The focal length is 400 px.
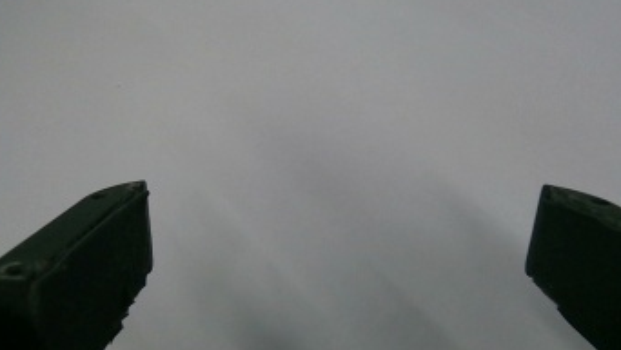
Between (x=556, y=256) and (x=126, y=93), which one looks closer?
(x=556, y=256)

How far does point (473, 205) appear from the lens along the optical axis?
146 mm

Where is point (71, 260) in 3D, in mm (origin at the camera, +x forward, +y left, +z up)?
(61, 38, -13)

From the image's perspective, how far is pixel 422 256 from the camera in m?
0.14

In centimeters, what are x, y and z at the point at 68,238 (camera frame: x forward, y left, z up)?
(6.3, 4.0, -1.0)

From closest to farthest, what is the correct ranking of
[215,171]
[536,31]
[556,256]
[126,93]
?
[556,256], [215,171], [126,93], [536,31]

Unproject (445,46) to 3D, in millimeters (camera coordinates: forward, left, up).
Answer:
(197, -67, 65)

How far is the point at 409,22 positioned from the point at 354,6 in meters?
0.03

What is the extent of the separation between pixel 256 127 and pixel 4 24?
0.17m

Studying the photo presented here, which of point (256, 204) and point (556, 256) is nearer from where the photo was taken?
point (556, 256)

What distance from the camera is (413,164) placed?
0.516 feet

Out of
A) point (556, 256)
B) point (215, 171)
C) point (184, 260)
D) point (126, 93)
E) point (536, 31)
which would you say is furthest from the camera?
point (536, 31)

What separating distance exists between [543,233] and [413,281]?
2.10 inches

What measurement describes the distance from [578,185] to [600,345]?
93 millimetres

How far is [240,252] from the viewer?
13.8 cm

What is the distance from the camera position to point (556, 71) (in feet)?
0.61

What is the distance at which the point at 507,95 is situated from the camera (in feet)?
0.58

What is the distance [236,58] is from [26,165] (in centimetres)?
10.4

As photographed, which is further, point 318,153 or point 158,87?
point 158,87

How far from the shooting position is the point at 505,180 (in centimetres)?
15.2

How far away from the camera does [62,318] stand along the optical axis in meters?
0.06

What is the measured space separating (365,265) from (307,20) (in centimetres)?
13.9

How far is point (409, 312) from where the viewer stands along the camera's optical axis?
126mm
